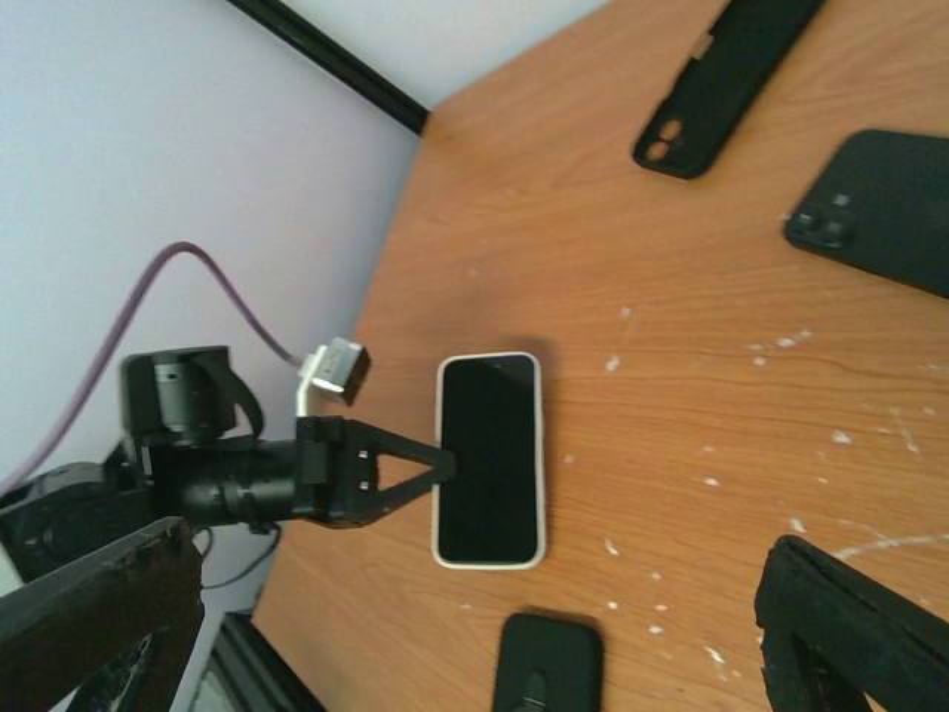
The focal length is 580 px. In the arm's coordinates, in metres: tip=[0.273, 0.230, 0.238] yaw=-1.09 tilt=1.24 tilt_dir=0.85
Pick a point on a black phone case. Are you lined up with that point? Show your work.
Black phone case: pixel (875, 211)
Spot straight below the gripper: (915, 664)
Gap right in the image ≈ 0.060 m, ignoring height (the point only appears left of the landing spot because of the viewpoint)
Gap up in the image ≈ 0.198 m
Image right, in the arm's axes = (cos(yaw), sin(yaw)) = (cos(-1.09), sin(-1.09)) = (0.462, -0.887)
Image up, in the arm's axes = (-sin(yaw), cos(yaw)) = (0.887, 0.462)
Move = gap right * image right + gap up * image up = 0.060 * (0.462, -0.887) + 0.198 * (0.887, 0.462) = (0.203, 0.038) m
Goal = tip + move = (0.273, 0.230) + (0.203, 0.038) = (0.476, 0.268) m
Distance to move = sqrt(0.203^2 + 0.038^2) = 0.207 m
Lined up (within 0.02 m)? 0.207 >= 0.02, so no
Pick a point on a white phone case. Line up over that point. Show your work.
White phone case: pixel (539, 404)
Spot straight below the gripper: (915, 664)
Gap right in the image ≈ -0.170 m
Gap up in the image ≈ 0.180 m
Image right, in the arm's axes = (cos(yaw), sin(yaw)) = (cos(-1.09), sin(-1.09)) = (0.462, -0.887)
Image up, in the arm's axes = (-sin(yaw), cos(yaw)) = (0.887, 0.462)
Move = gap right * image right + gap up * image up = -0.170 * (0.462, -0.887) + 0.180 * (0.887, 0.462) = (0.081, 0.234) m
Goal = tip + move = (0.273, 0.230) + (0.081, 0.234) = (0.354, 0.464) m
Distance to move = sqrt(0.081^2 + 0.234^2) = 0.248 m
Lined up to begin with (within 0.02 m)? 0.248 >= 0.02, so no
